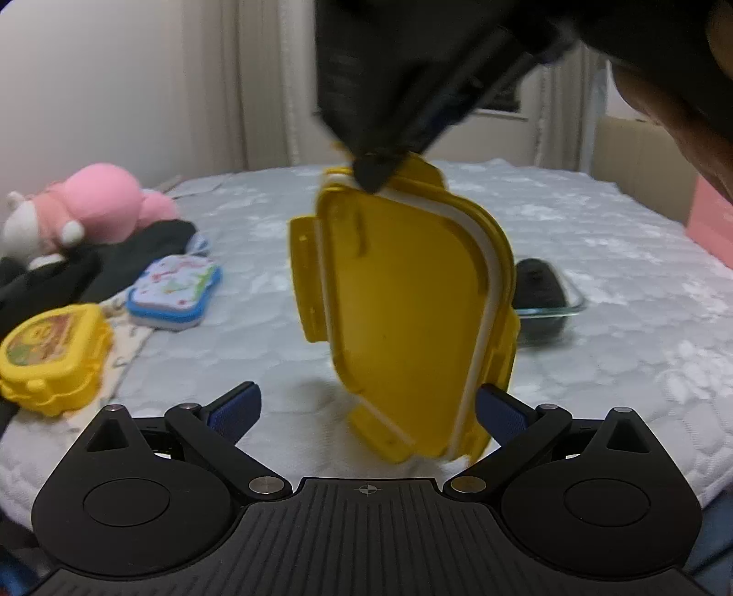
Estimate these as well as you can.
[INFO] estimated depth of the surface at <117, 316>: 39.5 centimeters
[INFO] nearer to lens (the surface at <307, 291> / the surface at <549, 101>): the surface at <307, 291>
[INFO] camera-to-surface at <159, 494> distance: 5.0 centimeters
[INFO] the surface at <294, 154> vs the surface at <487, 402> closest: the surface at <487, 402>
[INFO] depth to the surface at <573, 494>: 5.1 centimeters
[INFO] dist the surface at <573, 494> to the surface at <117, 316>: 52.6 centimeters
